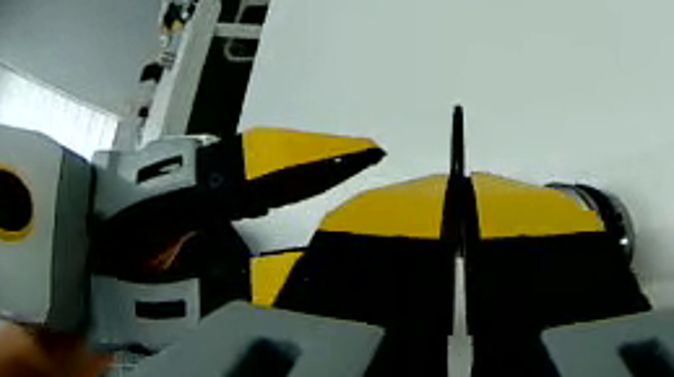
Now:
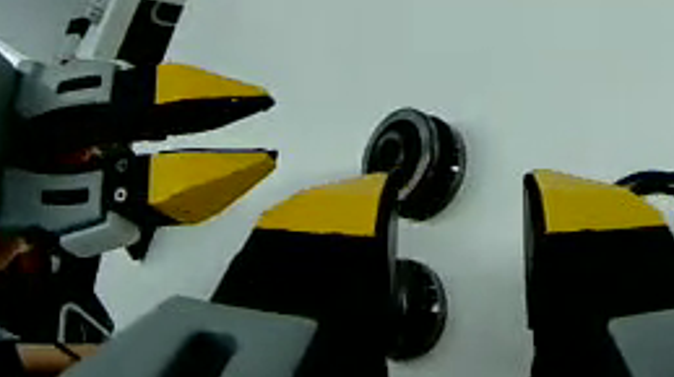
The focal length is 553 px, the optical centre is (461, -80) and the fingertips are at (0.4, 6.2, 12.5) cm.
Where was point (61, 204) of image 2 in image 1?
[157, 317]
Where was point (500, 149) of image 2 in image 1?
[659, 212]
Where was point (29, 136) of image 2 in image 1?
[113, 236]
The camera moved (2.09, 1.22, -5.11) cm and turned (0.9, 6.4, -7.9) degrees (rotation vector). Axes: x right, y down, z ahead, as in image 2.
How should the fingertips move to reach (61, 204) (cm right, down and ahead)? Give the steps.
Match in image 1: (157, 317)
Lens distortion: too large to triangulate
Estimated depth ~ 14.9 cm
Right of the camera ~ -15.3 cm
Down from the camera ~ 10.9 cm
Offset = (right, down, depth) - fingertips = (-15.3, 10.9, 14.9) - (0.4, 6.2, 12.5) = (-15.7, 4.7, 2.4) cm
Would the fingertips close on that exact spot? no
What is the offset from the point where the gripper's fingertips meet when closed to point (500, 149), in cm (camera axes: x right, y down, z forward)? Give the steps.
Match in image 1: (659, 212)
Lens distortion: too large to triangulate
Estimated depth ~ 18.7 cm
Right of the camera ~ 1.4 cm
Down from the camera ~ 8.3 cm
Offset = (right, down, depth) - fingertips = (1.4, 8.3, 18.7) - (0.4, 6.2, 12.5) = (1.0, 2.1, 6.2) cm
Would the fingertips close on that exact spot? no
